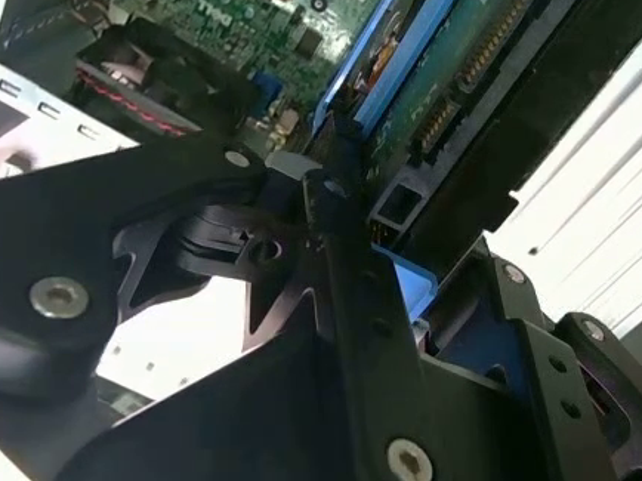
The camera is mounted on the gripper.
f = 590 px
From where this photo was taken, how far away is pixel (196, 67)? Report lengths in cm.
~37.1 cm.
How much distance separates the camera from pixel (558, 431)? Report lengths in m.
~0.081 m.
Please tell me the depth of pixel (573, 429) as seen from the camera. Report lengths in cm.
~8.3 cm.
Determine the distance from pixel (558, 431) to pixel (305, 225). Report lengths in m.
~0.057 m.
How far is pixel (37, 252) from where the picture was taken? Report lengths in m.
~0.076 m.
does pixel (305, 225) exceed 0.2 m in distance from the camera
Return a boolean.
False
